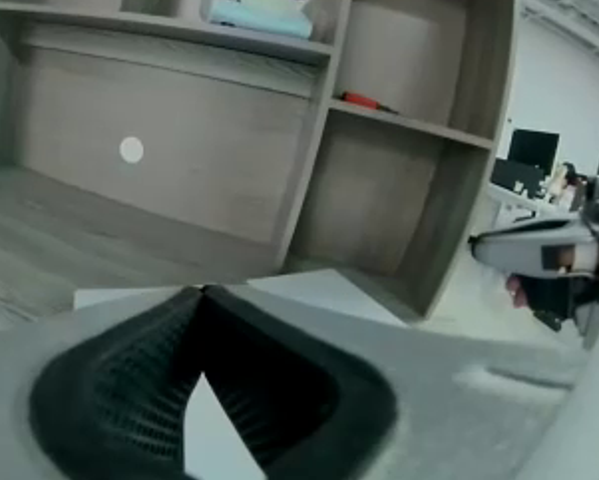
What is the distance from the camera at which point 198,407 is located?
0.655 feet

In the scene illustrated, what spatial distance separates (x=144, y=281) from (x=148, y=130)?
0.280m

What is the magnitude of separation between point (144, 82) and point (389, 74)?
1.415 ft

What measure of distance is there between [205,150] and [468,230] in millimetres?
435

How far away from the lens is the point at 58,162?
0.469 m

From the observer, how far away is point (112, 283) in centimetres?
33.1

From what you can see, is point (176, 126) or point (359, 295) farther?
point (176, 126)

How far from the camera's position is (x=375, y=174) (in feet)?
1.768

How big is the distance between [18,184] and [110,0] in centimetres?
40.5

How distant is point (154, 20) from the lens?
0.927 feet

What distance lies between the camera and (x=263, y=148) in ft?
1.630

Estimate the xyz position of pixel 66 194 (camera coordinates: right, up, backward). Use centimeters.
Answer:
(-43.1, 6.2, -45.4)

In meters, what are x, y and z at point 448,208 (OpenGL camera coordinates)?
(0.242, 0.041, -0.497)

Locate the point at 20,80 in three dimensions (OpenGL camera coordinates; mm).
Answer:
(-557, 295, -376)

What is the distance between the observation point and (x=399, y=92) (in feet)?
1.584

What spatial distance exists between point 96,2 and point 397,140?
613 mm

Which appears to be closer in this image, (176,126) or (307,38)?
(307,38)

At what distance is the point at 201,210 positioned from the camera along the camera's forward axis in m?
0.537

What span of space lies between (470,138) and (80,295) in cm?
49.3

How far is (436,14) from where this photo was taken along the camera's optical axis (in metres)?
0.432
